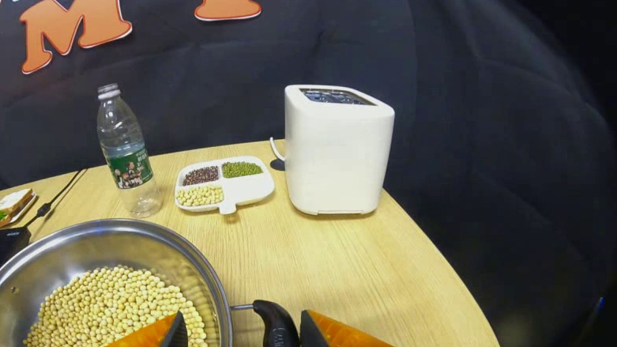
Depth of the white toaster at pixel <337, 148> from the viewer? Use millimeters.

Roughly 276 mm.

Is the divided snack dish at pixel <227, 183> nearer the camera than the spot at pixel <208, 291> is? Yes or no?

no

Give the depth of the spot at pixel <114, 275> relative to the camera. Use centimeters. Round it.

It's 18 cm away.

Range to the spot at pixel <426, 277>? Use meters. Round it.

The depth is 0.24 m.

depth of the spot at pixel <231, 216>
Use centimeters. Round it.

31 cm from the camera.

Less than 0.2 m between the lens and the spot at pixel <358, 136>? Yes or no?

no

